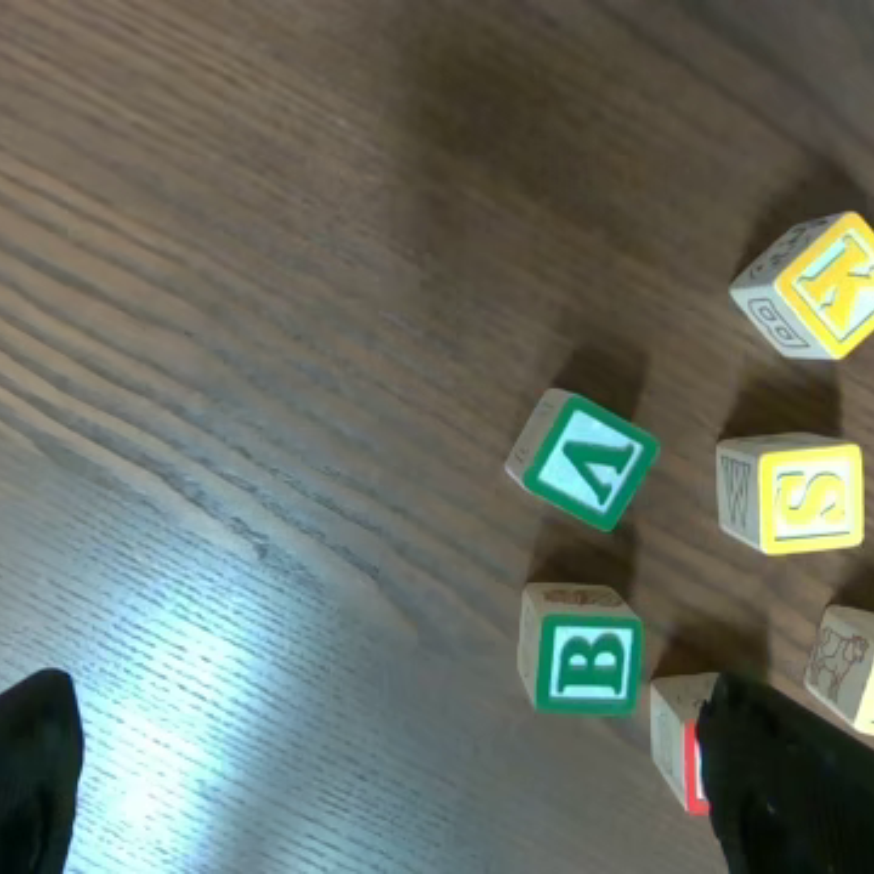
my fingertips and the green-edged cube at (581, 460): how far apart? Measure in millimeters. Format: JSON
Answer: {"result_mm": 142}
